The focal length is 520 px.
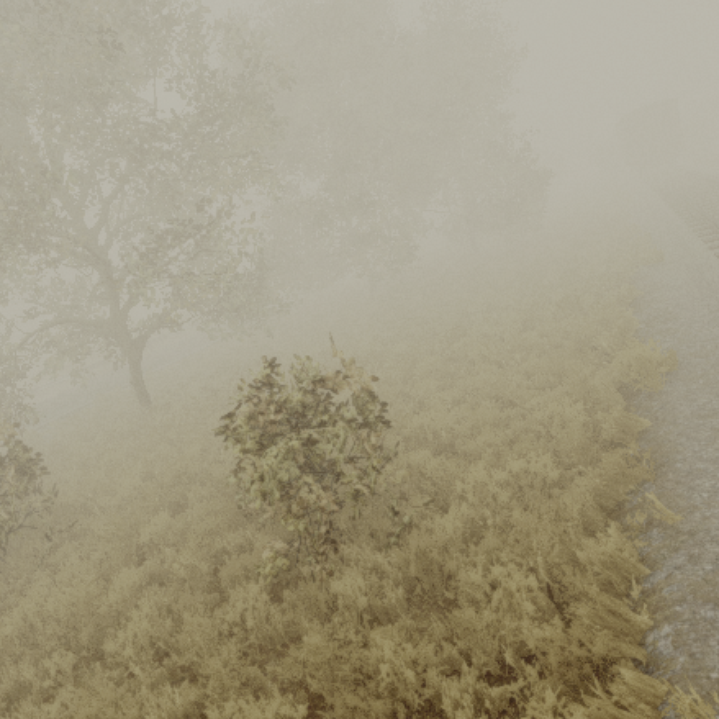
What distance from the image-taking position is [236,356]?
2089 centimetres

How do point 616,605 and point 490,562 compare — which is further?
point 490,562

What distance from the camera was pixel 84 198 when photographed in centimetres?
1467

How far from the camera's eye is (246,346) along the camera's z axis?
932 inches

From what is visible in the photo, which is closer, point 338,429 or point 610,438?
point 338,429

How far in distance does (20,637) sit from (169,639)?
2270 mm

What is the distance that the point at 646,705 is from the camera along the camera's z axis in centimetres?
350

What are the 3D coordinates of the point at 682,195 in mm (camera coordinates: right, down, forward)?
(13215, -6787, 23060)

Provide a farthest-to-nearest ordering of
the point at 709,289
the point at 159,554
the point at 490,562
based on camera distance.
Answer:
the point at 709,289 > the point at 159,554 > the point at 490,562

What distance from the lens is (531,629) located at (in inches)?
171

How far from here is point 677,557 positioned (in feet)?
14.9

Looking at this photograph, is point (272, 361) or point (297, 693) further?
point (272, 361)

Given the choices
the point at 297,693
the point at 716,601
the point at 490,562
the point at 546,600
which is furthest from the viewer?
the point at 490,562

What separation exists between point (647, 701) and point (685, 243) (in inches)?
577

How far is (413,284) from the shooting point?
2457 cm

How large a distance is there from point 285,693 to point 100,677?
212 cm

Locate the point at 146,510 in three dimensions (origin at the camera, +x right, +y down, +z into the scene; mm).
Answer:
(-3610, 2537, 8525)

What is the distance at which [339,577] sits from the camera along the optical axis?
5792 millimetres

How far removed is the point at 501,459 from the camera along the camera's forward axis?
714cm

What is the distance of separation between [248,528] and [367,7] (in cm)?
2338

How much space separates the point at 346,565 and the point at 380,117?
20445 millimetres

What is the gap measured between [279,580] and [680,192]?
2775 centimetres
